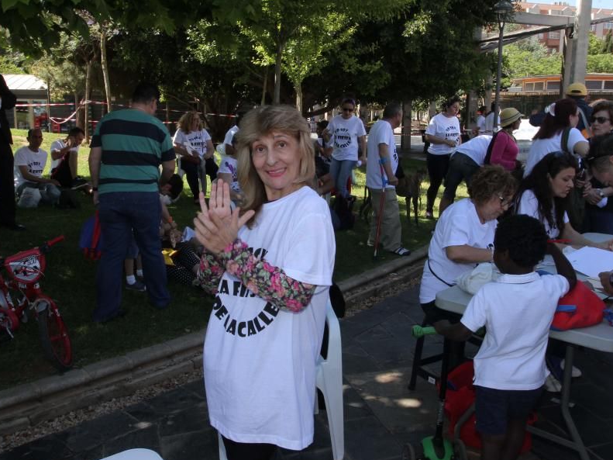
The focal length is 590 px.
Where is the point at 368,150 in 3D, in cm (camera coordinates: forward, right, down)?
(708, 74, -96)

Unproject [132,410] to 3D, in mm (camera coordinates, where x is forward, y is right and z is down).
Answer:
(3749, -1099, 1143)

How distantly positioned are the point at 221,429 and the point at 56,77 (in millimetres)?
23612

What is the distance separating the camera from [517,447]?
2821 millimetres

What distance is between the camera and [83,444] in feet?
11.0

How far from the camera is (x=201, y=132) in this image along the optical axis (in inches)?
373

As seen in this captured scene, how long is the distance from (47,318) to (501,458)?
2.89m

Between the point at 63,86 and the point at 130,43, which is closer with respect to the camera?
the point at 130,43

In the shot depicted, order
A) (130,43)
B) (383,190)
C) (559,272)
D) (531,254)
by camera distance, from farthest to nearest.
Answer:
1. (130,43)
2. (383,190)
3. (559,272)
4. (531,254)

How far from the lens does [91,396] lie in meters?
3.79

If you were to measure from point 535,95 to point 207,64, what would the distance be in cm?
3237

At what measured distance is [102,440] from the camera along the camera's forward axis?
11.2ft

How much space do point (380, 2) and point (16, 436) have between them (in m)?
7.68

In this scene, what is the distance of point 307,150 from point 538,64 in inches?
3247

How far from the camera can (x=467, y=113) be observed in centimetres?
2471

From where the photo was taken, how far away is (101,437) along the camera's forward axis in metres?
3.44

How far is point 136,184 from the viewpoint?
449 cm

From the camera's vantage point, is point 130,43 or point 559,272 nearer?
point 559,272

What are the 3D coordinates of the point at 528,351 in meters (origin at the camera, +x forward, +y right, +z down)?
(2.65, 0.99, 0.54)

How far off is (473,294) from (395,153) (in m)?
4.20

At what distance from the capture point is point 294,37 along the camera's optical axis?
9.40m

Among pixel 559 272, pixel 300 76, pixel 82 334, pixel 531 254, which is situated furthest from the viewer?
pixel 300 76

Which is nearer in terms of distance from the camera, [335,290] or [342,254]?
[335,290]
